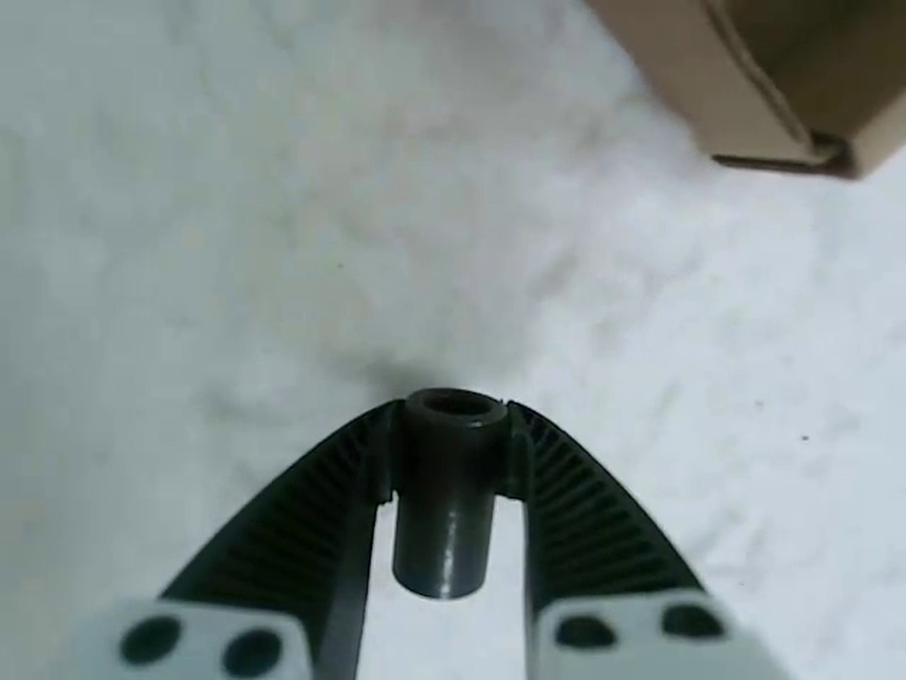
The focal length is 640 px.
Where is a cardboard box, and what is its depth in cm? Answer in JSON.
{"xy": [736, 84], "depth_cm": 9.0}
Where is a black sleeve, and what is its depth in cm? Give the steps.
Position in the image: (450, 510)
Endpoints: (453, 388), (453, 598)
Apparent span = 598 - 388 = 210 px
Real span: about 4.0 cm
Depth = focal length * real span / apparent span = 640 * 4.0 / 210 = 12.2 cm
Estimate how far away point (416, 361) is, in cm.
13.7
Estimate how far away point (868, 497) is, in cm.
15.3
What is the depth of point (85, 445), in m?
0.136
